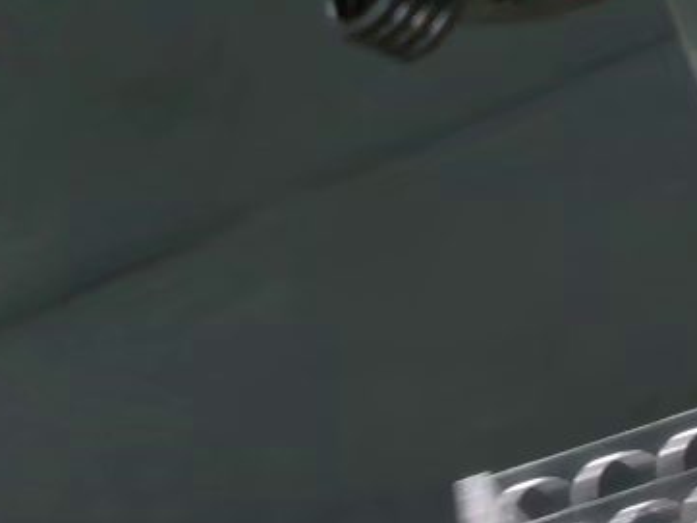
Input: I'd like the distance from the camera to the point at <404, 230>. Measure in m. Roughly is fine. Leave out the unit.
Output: 0.48
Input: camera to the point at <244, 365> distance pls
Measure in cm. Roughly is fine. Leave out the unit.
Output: 48
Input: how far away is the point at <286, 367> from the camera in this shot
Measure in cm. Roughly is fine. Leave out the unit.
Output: 47
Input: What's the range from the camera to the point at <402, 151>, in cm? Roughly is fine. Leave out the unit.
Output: 51
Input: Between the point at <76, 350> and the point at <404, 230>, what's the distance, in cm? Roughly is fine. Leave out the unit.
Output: 16
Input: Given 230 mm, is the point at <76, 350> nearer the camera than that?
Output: Nope
